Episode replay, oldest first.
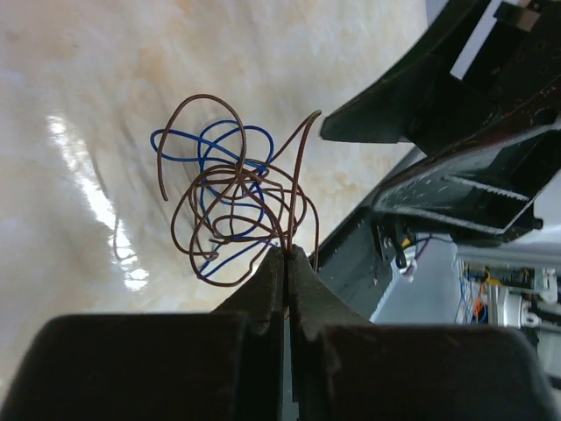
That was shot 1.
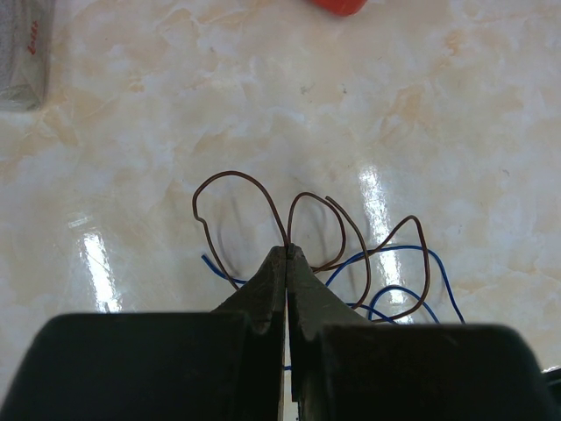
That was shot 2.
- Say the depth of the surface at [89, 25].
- The surface at [89, 25] sits about 17.9 cm away.
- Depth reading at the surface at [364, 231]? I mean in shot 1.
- About 39.7 cm from the camera.
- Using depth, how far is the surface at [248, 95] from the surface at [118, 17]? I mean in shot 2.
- Roughly 7.9 cm in a straight line.
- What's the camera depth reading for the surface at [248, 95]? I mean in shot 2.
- The camera is 18.8 cm from the surface at [248, 95].
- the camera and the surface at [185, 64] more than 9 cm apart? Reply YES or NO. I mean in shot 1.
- YES
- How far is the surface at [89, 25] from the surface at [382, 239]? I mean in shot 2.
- ~19.6 cm
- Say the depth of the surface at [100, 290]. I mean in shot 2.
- The depth is 17.9 cm.
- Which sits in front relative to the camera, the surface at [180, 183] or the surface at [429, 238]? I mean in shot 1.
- The surface at [180, 183], I think.
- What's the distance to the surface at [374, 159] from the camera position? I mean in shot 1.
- Maybe 42.1 cm.
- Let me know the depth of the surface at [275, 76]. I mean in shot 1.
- Looks like 26.5 cm.
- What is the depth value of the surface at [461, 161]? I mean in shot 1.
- Around 15.5 cm.
